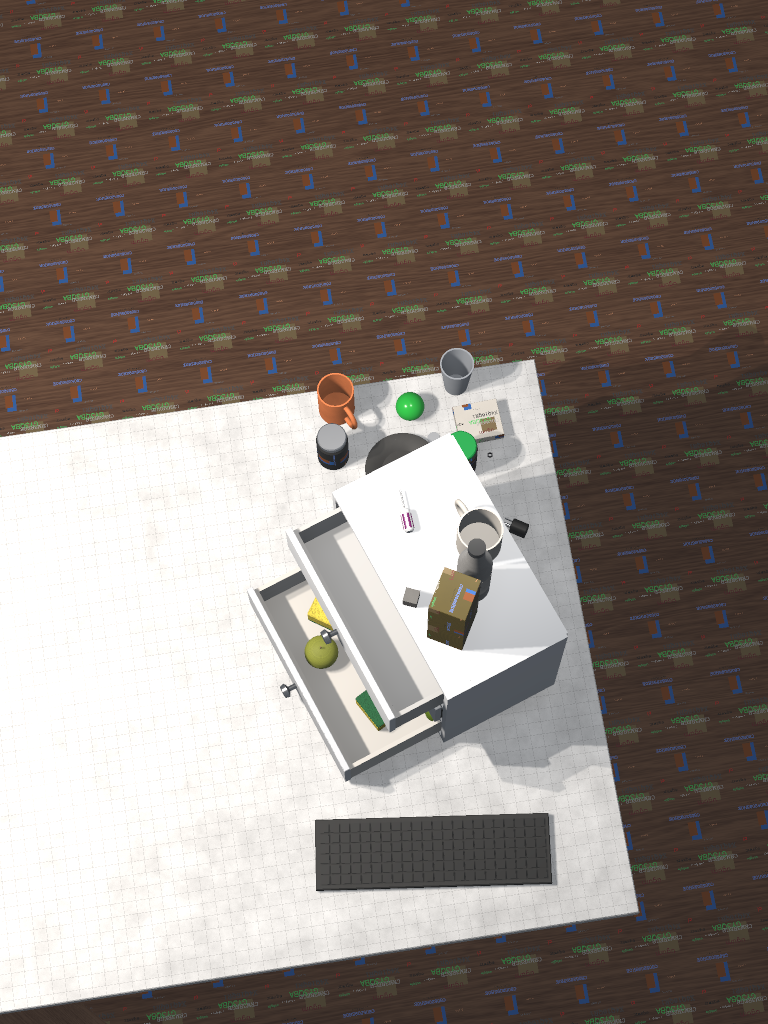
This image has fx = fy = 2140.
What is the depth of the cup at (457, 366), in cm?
432.7
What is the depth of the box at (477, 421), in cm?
423.2
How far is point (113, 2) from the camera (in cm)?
539.0
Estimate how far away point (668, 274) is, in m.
5.146
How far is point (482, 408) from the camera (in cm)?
421.3
